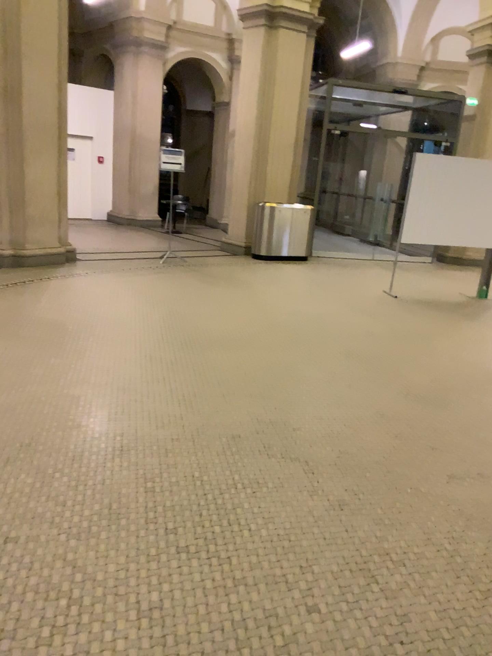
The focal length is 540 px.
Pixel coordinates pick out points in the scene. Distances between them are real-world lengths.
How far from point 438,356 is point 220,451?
2.81 metres

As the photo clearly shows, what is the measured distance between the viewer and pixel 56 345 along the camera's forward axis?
4.32 m

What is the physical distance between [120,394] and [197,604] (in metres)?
1.83

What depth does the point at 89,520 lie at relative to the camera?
7.50ft

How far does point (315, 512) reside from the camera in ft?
8.16

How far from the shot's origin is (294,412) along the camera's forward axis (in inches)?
139

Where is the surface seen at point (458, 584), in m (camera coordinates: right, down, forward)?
(0.83, 1.03, 2.11)

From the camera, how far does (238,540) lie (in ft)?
7.36

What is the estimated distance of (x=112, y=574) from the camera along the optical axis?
6.55 feet

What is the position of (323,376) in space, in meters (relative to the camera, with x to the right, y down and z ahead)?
(0.60, 0.43, 4.20)

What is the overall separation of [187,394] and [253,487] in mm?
1108

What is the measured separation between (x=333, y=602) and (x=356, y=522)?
20.4 inches

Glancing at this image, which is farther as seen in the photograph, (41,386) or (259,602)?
(41,386)

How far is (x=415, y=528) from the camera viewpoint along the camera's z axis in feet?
7.99

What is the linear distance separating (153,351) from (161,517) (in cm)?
217

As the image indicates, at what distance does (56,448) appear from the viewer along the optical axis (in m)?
2.82

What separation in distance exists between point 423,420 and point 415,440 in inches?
13.8

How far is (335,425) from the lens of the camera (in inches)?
134

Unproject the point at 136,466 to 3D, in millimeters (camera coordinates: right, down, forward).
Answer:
(-550, 733, 2725)

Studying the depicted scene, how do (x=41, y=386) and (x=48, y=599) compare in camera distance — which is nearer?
(x=48, y=599)
